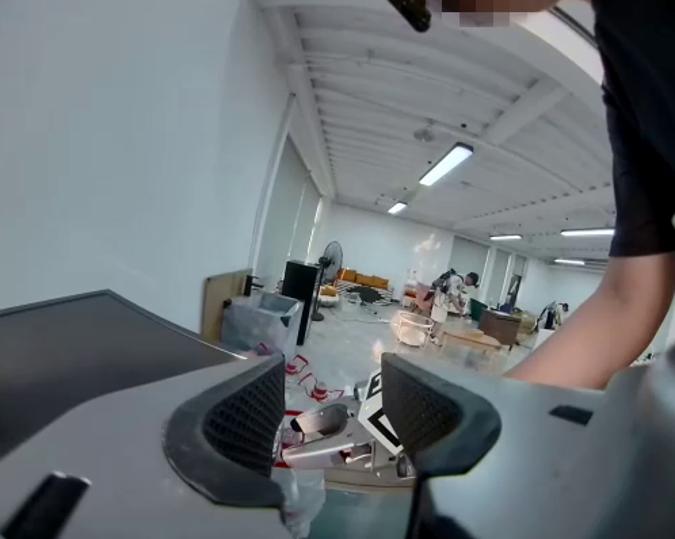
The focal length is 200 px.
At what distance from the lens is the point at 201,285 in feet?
3.704

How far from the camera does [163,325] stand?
324 mm

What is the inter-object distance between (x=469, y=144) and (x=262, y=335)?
114.61 inches

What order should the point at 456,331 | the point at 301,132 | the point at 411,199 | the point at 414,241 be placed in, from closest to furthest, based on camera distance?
1. the point at 301,132
2. the point at 456,331
3. the point at 411,199
4. the point at 414,241

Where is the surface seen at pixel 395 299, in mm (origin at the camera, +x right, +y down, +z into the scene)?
(1483, 795, 5147)

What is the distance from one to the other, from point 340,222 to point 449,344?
12.228ft

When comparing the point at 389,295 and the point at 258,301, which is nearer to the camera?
the point at 258,301

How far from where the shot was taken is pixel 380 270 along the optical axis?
16.678 feet

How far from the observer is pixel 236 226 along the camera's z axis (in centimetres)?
139.5

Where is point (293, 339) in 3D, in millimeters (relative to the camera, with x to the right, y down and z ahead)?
(-380, 610, 1711)

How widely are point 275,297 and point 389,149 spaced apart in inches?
101.16

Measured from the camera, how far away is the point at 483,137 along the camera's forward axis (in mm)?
1635

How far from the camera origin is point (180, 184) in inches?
30.32

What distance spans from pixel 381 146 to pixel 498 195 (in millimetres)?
2297

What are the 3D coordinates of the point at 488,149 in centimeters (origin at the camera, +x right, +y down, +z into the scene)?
(182.0, -141.1, 188.4)

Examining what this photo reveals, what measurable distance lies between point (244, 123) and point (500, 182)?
135.99 inches

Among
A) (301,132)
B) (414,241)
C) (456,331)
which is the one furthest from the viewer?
(414,241)

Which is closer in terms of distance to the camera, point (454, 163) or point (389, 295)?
point (454, 163)

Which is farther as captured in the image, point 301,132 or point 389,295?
point 389,295

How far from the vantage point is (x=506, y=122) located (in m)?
1.254

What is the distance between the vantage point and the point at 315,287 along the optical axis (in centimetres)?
253.7

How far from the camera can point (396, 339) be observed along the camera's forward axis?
3524 millimetres

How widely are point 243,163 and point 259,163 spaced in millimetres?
249
